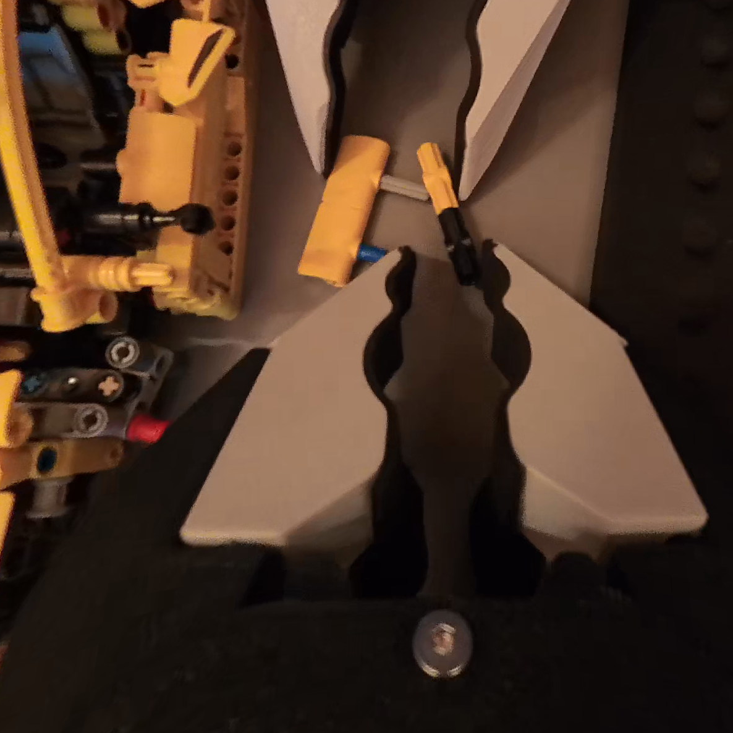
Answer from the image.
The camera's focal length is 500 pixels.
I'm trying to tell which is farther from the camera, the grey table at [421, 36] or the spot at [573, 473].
grey table at [421, 36]
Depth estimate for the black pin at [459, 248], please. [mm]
143
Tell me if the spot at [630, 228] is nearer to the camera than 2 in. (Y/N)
N
